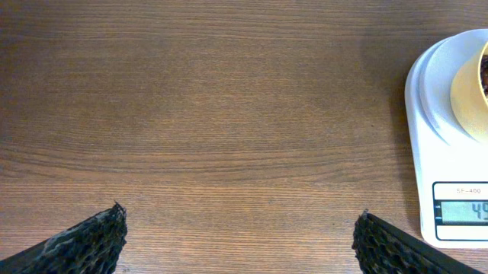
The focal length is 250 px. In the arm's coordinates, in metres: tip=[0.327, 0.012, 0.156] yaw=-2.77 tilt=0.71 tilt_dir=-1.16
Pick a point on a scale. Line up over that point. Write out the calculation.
Scale: at (450, 154)
Going straight down, the gripper lands at: (248, 209)
Gap right in the picture ~ 0.199 m
Gap up in the picture ~ 0.053 m
Picture right, in the arm's axes = (cos(yaw), sin(yaw)) = (cos(-2.77), sin(-2.77)) = (-0.932, -0.363)
Picture up, in the arm's axes = (-sin(yaw), cos(yaw)) = (0.363, -0.932)
Move = gap right * picture right + gap up * picture up = 0.199 * (-0.932, -0.363) + 0.053 * (0.363, -0.932) = (-0.166, -0.122) m
Target = tip + move = (0.327, 0.012) + (-0.166, -0.122) = (0.161, -0.110) m
Length of the move = sqrt((-0.166)**2 + (-0.122)**2) = 0.206 m
Lined up already (within 0.02 m)? 0.206 >= 0.02, so no
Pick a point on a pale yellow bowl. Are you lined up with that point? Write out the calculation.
Pale yellow bowl: at (468, 99)
Going straight down, the gripper lands at: (248, 209)
Gap right in the picture ~ 0.197 m
Gap up in the picture ~ 0.097 m
Picture right, in the arm's axes = (cos(yaw), sin(yaw)) = (cos(-2.77), sin(-2.77)) = (-0.932, -0.363)
Picture up, in the arm's axes = (-sin(yaw), cos(yaw)) = (0.363, -0.932)
Move = gap right * picture right + gap up * picture up = 0.197 * (-0.932, -0.363) + 0.097 * (0.363, -0.932) = (-0.148, -0.162) m
Target = tip + move = (0.327, 0.012) + (-0.148, -0.162) = (0.179, -0.150) m
Length of the move = sqrt((-0.148)**2 + (-0.162)**2) = 0.219 m
Lined up (within 0.02 m)? 0.219 >= 0.02, so no
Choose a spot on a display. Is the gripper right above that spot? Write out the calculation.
Display: at (468, 211)
Going straight down, the gripper lands at: (248, 209)
Gap right in the picture ~ 0.211 m
Gap up in the picture ~ -0.001 m
Picture right, in the arm's axes = (cos(yaw), sin(yaw)) = (cos(-2.77), sin(-2.77)) = (-0.932, -0.363)
Picture up, in the arm's axes = (-sin(yaw), cos(yaw)) = (0.363, -0.932)
Move = gap right * picture right + gap up * picture up = 0.211 * (-0.932, -0.363) + (-0.001) * (0.363, -0.932) = (-0.197, -0.076) m
Target = tip + move = (0.327, 0.012) + (-0.197, -0.076) = (0.130, -0.064) m
Length of the move = sqrt((-0.197)**2 + (-0.076)**2) = 0.211 m
Lined up (within 0.02 m)? 0.211 >= 0.02, so no
